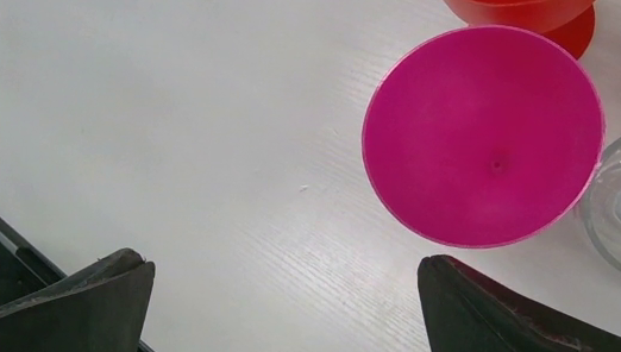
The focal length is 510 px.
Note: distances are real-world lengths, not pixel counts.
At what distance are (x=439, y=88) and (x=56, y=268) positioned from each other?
0.434 meters

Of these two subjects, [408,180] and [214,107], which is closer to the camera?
[408,180]

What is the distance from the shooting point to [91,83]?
19.62 inches

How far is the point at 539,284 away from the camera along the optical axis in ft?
1.078

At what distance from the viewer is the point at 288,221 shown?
0.403 m

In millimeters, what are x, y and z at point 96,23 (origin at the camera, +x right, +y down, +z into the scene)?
(-210, -149, 500)

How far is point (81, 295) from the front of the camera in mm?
100

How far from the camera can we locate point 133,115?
0.473m

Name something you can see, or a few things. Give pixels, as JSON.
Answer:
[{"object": "pink glass", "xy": [484, 136]}]

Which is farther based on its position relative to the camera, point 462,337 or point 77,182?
point 77,182

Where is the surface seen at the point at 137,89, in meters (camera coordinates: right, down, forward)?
(-0.161, -0.080, 0.473)

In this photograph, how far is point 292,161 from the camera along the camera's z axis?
1.329 feet

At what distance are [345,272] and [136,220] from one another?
207 mm

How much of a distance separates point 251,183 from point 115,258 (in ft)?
0.957

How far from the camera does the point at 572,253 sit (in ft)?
1.057

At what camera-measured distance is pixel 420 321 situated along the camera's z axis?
1.169ft

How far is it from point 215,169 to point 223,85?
7.2 cm

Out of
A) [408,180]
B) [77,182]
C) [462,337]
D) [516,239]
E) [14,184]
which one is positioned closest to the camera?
[462,337]
